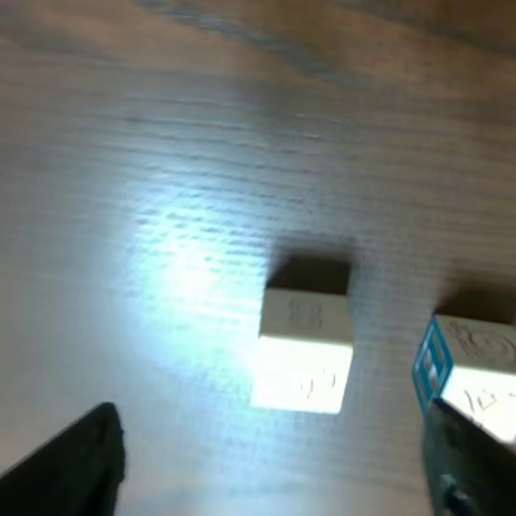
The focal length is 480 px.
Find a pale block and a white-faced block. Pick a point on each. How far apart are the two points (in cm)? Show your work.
Pale block: at (306, 335), depth ≈ 15.2 cm
White-faced block: at (473, 365), depth ≈ 15.3 cm
Offset in the image plane ≈ 5.4 cm
Depth offset = 15.3 − 15.2 = 0.1 cm
Straight-line distance = √(offset in the image plane² + depth offset²) = √(5.4² + 0.1²) = 5.4 cm
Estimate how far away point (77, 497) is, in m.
0.08
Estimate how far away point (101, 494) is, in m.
0.09
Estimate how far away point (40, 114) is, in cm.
15.1
